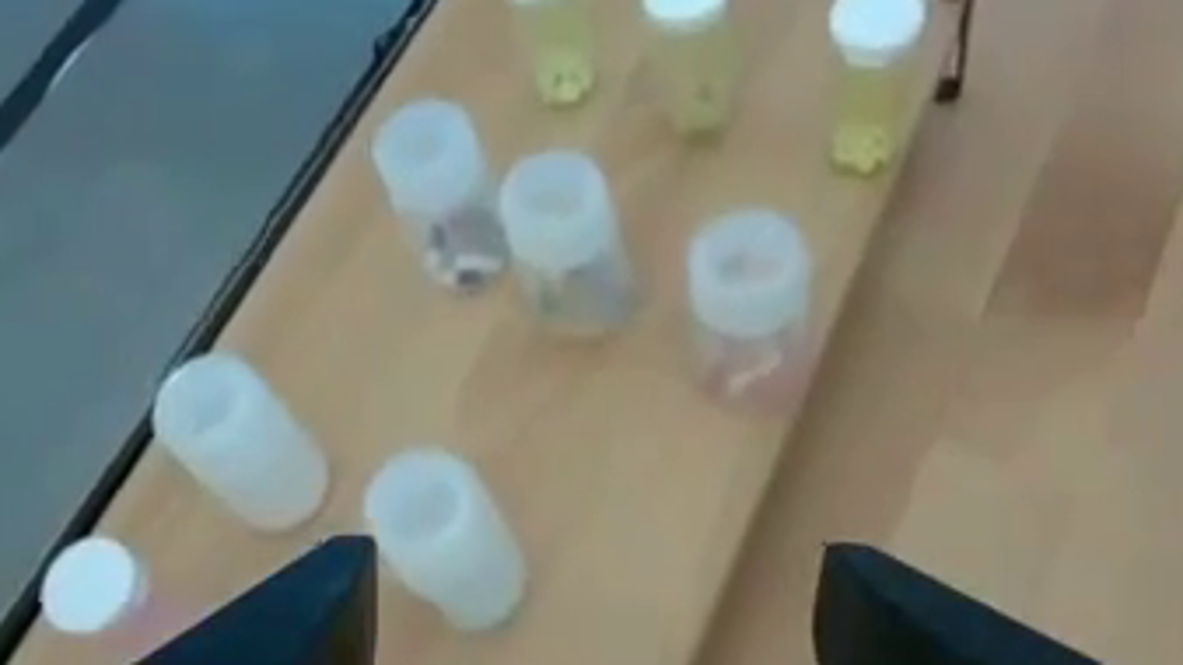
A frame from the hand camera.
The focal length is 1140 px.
Input: Taking the white bottle near 229,428 as the reference point, is the small translucent bottle near 554,204 to the right or to the left in the picture?
Output: right
Input: Ignoring horizontal offset, is the small translucent bottle near 554,204 down or up from the white bottle near 229,428 in the frame?
Output: up
Input: Is the small translucent bottle near 554,204 too wide to be grasped by fingers that can open only to 0.07 metres? Answer yes or no.
Output: no
